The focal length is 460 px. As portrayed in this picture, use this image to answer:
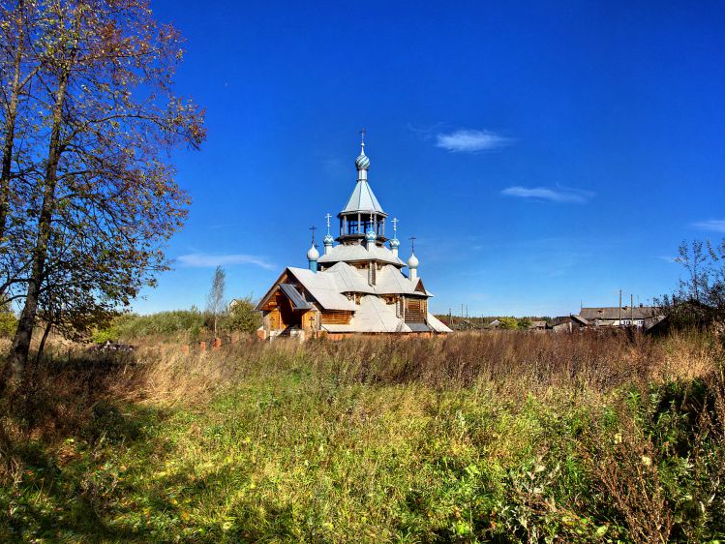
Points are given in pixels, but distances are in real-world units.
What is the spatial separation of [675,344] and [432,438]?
1153cm

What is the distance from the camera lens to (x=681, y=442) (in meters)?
6.06

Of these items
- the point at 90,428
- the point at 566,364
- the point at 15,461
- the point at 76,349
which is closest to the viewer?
the point at 15,461

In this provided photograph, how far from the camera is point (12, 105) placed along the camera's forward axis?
25.9ft

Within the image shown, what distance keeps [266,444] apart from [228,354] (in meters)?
6.47

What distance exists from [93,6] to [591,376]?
12.5m

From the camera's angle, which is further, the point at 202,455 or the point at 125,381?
the point at 125,381

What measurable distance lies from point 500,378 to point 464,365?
111 centimetres

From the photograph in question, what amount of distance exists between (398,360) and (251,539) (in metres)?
7.63

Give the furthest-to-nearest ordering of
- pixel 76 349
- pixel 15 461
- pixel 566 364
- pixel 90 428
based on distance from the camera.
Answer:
pixel 76 349, pixel 566 364, pixel 90 428, pixel 15 461

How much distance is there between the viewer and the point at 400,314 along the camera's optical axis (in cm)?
3327

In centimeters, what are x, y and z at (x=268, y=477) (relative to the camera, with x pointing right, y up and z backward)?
(-111, -244, -544)

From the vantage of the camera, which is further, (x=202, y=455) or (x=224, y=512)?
(x=202, y=455)

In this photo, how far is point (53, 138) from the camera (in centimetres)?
833

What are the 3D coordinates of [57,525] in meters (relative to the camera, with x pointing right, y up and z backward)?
(-3.02, -2.51, -4.51)

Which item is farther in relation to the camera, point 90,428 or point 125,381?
point 125,381

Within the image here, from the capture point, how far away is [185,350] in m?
12.8

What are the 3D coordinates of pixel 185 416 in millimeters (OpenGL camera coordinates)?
(-3004, -2455, -7761)

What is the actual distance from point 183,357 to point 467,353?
728 cm

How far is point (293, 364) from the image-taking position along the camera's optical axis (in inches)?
455

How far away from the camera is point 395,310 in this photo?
33.2 meters

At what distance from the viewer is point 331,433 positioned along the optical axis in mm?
6665

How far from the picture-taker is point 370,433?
6.60 meters
